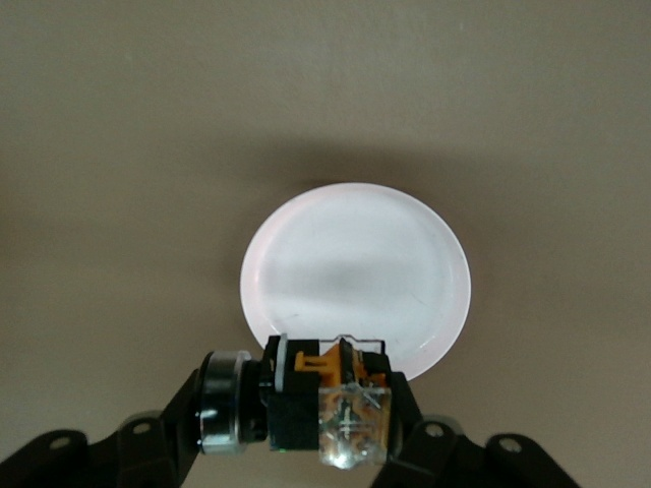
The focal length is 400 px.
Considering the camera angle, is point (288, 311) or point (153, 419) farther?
point (288, 311)

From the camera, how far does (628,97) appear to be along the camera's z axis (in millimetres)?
272

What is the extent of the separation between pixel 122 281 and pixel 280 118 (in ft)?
0.67

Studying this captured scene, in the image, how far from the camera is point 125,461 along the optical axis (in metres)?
0.10

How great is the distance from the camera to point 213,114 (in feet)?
0.98

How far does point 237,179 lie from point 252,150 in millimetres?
26

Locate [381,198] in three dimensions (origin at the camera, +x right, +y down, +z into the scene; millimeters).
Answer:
(41, -36, 300)

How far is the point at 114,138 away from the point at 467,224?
28.8 centimetres

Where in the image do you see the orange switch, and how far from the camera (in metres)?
(320, 402), 0.124 metres

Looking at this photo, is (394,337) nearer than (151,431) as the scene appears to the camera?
No

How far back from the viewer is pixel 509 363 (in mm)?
347

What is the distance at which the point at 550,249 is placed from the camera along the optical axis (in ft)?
1.02

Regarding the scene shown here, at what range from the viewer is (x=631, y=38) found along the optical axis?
10.27 inches

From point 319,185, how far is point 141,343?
0.23m

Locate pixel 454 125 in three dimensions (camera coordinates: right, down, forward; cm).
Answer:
(9.2, -8.8, 28.7)

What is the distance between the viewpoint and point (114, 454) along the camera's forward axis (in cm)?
10.3

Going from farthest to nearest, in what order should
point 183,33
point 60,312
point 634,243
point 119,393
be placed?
point 119,393
point 60,312
point 634,243
point 183,33

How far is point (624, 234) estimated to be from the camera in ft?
0.99
